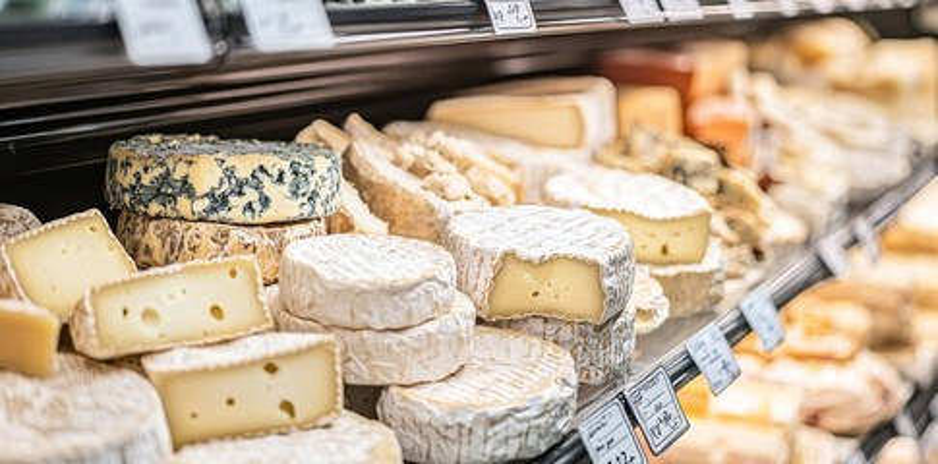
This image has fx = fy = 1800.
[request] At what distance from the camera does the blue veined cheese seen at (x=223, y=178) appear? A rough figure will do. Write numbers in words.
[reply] one thousand ninety-five millimetres
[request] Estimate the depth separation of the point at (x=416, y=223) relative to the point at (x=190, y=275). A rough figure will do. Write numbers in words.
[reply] two hundred eighty-six millimetres
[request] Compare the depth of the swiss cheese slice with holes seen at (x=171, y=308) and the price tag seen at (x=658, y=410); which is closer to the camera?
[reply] the swiss cheese slice with holes
